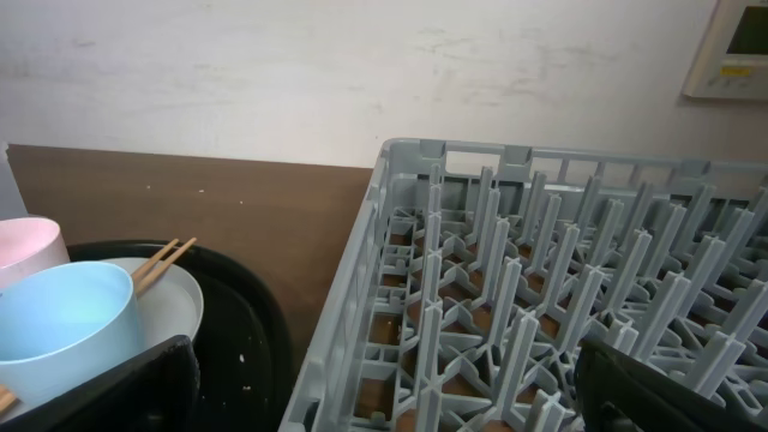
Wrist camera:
What lateral offset separates the small pink cup from the gripper's fingertips in cm? Round it. Answer in JSON. Use signs: + is right.
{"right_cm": -24}
From fingertips to the grey rack seen at 508,263, what's the distance in cm? Round it. Answer in JSON.
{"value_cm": 19}
